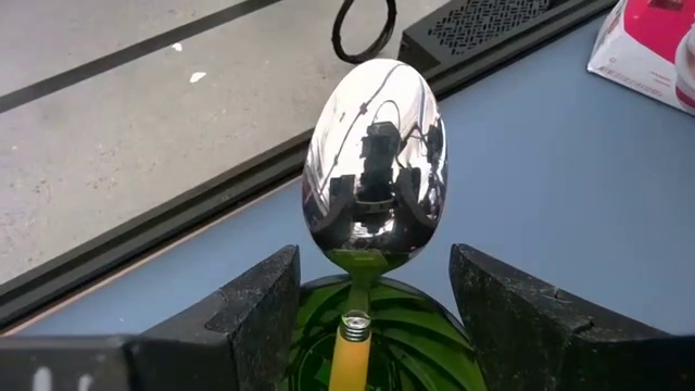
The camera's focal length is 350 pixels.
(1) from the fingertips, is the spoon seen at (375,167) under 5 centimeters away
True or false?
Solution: True
